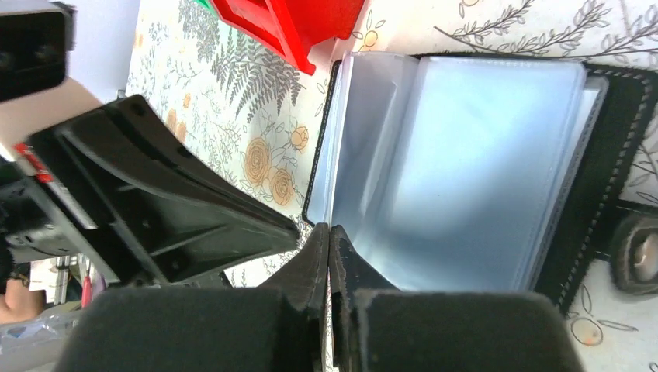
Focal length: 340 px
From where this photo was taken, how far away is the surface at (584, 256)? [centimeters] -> The camera sees the surface at (584, 256) at a depth of 11.5 cm.
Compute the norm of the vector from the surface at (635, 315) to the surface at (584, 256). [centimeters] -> A straight line from the surface at (635, 315) to the surface at (584, 256) would be 2.2 cm long.
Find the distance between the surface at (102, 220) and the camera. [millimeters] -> The surface at (102, 220) sits 166 mm from the camera.
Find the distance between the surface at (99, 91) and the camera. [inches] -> Along the camera's viewing axis, the surface at (99, 91) is 24.5 in out.
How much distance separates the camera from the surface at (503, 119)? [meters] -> The surface at (503, 119) has a depth from the camera of 0.117 m.
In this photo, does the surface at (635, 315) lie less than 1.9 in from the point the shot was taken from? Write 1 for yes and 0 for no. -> 0
